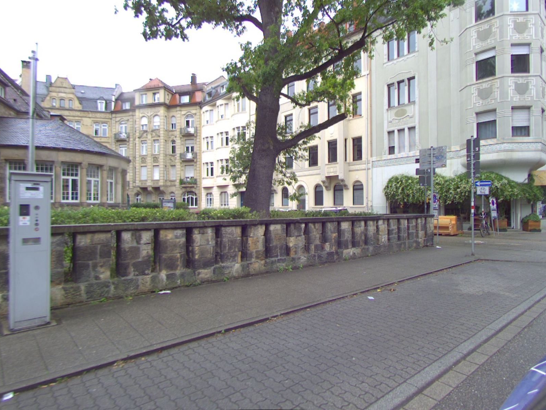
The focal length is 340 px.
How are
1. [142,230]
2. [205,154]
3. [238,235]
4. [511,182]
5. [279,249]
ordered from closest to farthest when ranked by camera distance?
1. [142,230]
2. [238,235]
3. [279,249]
4. [511,182]
5. [205,154]

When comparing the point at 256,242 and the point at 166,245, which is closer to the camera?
the point at 166,245

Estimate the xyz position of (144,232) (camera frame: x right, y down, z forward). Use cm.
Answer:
(-202, 41, 533)

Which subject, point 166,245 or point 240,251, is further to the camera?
point 240,251

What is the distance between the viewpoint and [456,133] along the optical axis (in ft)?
74.9

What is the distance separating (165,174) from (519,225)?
43.3 metres

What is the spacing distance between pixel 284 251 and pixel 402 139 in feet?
71.9

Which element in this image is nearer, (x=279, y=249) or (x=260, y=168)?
(x=279, y=249)

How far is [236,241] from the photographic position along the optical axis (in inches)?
255

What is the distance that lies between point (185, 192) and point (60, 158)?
2870 centimetres

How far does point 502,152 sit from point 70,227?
2291 centimetres

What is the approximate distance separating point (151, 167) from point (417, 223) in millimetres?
45353

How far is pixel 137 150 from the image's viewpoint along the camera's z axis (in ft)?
166

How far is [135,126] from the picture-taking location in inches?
1998

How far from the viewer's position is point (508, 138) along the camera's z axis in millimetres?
20024

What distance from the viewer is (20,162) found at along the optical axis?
936 inches

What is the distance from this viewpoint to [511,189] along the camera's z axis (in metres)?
19.9

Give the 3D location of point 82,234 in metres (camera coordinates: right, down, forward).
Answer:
(-2.70, 0.40, 4.77)

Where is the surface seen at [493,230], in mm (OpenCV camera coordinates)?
(13468, 1468, 20819)

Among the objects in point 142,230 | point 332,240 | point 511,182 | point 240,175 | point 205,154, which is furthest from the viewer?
point 205,154

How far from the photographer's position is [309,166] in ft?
108

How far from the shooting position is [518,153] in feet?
65.6

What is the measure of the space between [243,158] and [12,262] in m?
10.8
